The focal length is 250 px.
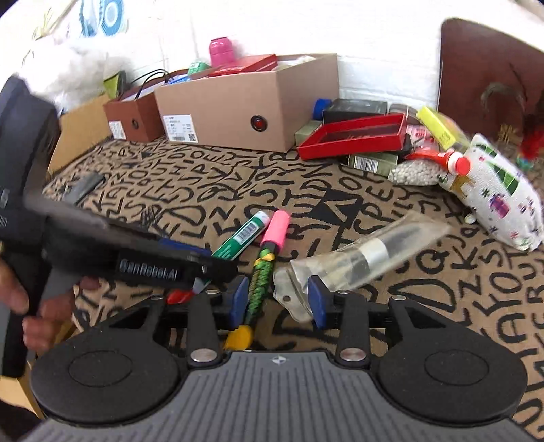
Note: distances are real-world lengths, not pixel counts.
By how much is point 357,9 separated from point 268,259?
54.3 centimetres

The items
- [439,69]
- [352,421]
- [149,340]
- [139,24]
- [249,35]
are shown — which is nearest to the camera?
[352,421]

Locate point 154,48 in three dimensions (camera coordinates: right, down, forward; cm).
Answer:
(-43.1, -59.7, 64.7)

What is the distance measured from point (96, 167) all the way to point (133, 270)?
0.478 m

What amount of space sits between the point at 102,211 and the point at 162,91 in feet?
0.763

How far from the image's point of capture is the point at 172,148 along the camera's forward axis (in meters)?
0.429

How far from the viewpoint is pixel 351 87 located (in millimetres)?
513

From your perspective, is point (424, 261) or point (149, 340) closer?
point (149, 340)

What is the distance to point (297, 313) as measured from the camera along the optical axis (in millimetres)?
172

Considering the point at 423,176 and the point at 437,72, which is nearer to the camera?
the point at 423,176

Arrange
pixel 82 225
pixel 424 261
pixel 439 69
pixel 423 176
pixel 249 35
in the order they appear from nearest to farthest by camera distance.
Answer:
pixel 82 225 < pixel 424 261 < pixel 423 176 < pixel 439 69 < pixel 249 35

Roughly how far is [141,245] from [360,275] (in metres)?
0.147

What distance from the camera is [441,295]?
0.167 meters

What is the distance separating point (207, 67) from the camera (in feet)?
1.848

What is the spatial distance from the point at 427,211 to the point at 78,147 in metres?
0.900

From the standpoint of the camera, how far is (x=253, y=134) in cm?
35.7

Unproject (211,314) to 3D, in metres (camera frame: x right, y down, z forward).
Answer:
(-0.023, 0.031, 0.078)

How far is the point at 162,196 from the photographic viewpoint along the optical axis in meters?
0.314

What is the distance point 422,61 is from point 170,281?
1.905 feet

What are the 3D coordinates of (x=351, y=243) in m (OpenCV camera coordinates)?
(0.064, 0.019, 0.218)

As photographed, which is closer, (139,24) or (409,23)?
(409,23)

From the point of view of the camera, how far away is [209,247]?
23.5cm

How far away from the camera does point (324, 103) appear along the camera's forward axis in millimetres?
406
